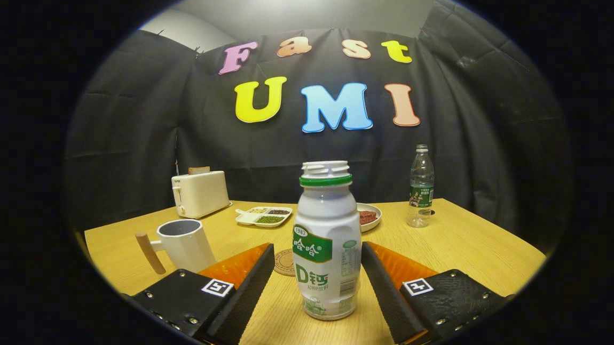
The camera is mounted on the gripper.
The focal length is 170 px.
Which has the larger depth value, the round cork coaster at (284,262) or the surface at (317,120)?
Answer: surface at (317,120)
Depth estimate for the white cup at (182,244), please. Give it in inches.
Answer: 6.3
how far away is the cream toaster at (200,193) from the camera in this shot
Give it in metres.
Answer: 0.504
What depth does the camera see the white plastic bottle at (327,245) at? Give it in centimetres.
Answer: 10.4
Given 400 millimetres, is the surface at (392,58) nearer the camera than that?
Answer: no
